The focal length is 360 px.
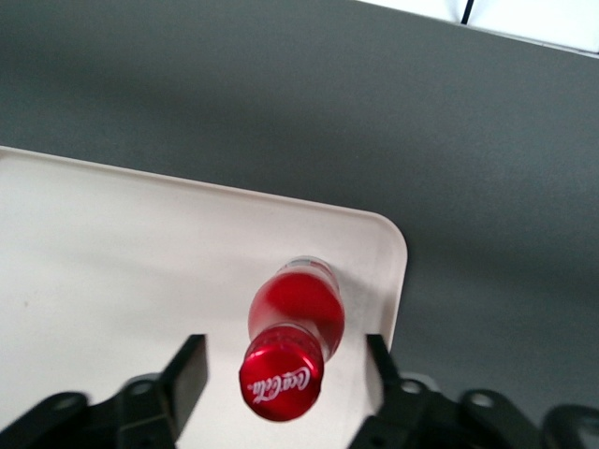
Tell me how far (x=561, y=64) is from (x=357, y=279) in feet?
0.81

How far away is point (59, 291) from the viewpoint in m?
0.30

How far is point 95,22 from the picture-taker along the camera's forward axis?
303 mm

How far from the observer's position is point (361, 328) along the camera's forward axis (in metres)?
0.30

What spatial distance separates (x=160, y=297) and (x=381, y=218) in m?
0.19

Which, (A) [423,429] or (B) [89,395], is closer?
(A) [423,429]

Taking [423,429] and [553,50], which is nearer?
[423,429]

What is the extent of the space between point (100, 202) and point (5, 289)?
0.11m

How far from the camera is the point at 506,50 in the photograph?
29.8 centimetres

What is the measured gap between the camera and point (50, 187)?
0.30 metres

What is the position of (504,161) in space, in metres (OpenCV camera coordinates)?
(0.167, -0.053, 0.297)

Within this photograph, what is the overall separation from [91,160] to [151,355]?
0.564 ft

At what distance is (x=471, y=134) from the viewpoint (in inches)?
11.71

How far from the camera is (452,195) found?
297 millimetres

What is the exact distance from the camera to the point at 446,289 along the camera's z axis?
29.6cm

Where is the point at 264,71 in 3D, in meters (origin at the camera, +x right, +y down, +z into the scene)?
(-0.033, -0.128, 0.300)

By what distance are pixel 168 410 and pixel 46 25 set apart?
34.7cm

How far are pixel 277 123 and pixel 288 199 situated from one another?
0.213 feet

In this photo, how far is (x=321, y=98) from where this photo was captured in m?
0.30

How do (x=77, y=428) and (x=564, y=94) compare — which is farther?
(x=564, y=94)

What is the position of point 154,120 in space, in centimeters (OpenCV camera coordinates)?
(-12.5, -8.8, 30.1)
